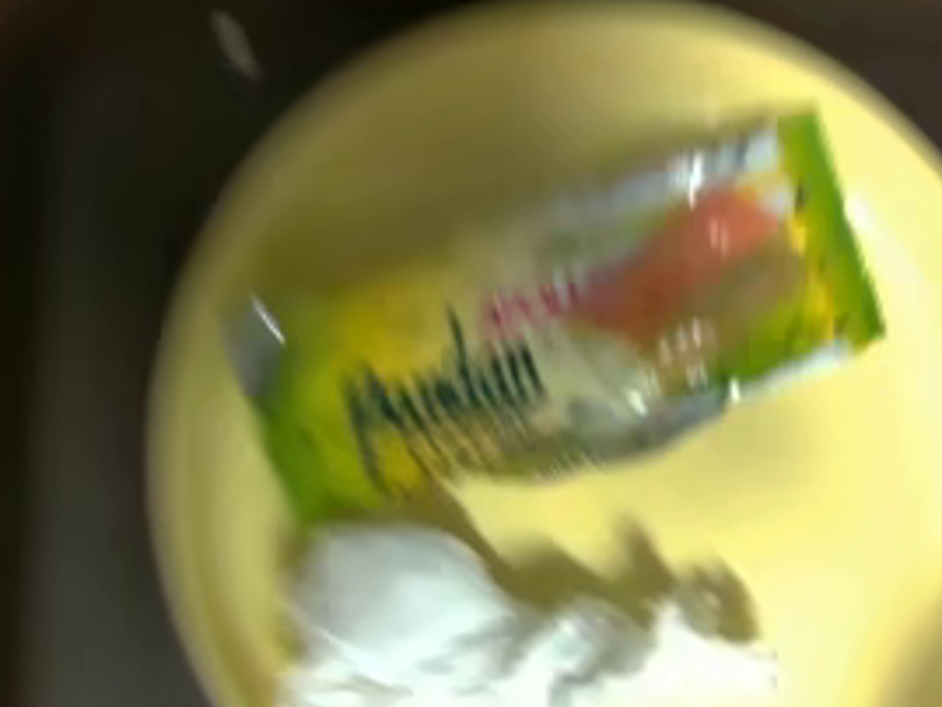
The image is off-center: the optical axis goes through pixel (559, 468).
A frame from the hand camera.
quick one: x, y, z of the snack wrapper from the camera in cm? axes x right, y up, z backward.
[-0.4, 2.5, -23.0]
